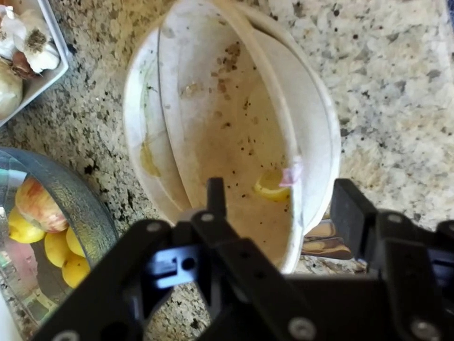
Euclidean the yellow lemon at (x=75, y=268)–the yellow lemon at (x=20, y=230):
11cm
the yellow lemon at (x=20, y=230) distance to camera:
50cm
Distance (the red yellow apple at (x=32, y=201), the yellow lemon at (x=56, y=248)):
9cm
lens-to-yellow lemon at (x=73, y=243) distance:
46cm
